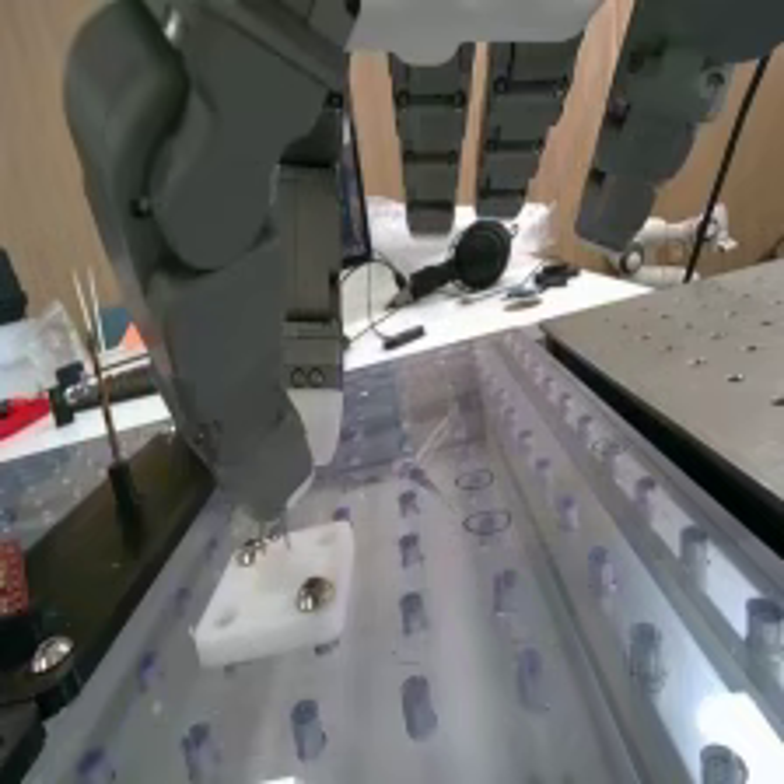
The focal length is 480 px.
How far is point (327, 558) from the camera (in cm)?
14.0
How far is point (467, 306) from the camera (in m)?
0.80
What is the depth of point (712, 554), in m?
0.12
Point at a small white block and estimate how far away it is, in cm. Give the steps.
Position in the image: (250, 614)
Edge pixels: (209, 610), (352, 577)
Apparent size = √((352 - 209)² + (610 - 577)²) = 147 px
Actual size ≈ 4.0 cm
Depth = focal length · actual size / apparent size = 480 · 4.0 / 147 = 13.1 cm
